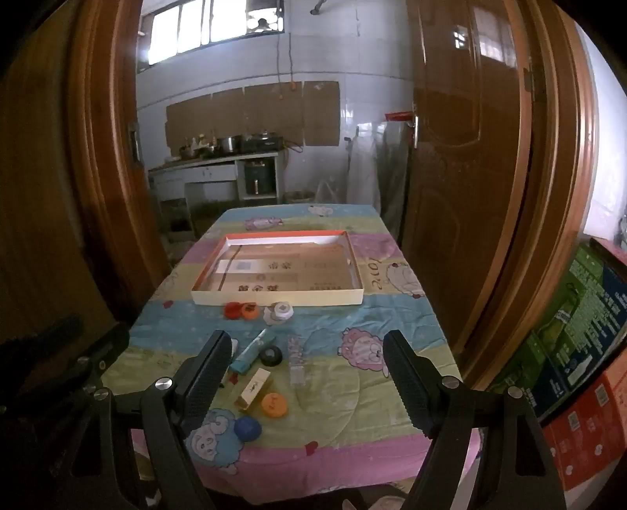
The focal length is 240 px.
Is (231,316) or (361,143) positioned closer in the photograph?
(231,316)

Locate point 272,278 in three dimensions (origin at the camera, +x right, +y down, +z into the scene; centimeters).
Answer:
(-7.1, 2.0, 46.6)

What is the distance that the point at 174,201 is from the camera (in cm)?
192.3

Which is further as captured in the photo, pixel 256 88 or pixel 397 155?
pixel 256 88

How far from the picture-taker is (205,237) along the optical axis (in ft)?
2.113

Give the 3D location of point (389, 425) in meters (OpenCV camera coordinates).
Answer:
(0.092, 0.178, 0.223)

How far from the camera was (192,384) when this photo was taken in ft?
0.243

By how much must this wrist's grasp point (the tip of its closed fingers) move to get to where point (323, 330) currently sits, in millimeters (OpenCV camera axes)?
(21, 56, 227)

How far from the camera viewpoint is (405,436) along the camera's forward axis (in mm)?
207

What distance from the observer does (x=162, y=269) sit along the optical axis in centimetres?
48.0

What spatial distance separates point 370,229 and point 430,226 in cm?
46.6

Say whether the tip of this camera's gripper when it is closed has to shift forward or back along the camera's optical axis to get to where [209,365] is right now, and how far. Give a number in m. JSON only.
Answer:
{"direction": "back", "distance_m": 0.042}

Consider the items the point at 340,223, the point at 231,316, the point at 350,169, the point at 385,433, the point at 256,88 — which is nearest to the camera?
the point at 385,433

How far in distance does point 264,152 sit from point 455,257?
151.3 centimetres

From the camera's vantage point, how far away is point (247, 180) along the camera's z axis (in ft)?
6.170

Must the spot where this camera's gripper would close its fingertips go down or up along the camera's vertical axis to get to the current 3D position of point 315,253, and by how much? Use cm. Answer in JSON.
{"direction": "up", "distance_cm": 7.1}

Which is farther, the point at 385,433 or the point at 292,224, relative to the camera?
the point at 292,224

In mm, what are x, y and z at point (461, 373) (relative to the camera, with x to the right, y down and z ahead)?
(529, 363, 659)

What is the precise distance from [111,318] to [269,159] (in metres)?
1.752

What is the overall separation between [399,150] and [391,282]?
1.494m

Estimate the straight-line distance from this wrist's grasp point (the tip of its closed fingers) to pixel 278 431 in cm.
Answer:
17.8

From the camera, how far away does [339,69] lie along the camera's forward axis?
65.56 inches

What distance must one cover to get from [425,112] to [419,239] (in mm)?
623

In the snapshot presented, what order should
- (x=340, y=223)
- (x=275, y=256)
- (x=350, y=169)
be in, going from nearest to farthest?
1. (x=275, y=256)
2. (x=340, y=223)
3. (x=350, y=169)

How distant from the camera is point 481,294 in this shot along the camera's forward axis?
55.3cm

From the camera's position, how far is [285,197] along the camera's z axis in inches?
83.71

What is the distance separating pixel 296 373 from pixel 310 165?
216.3 centimetres
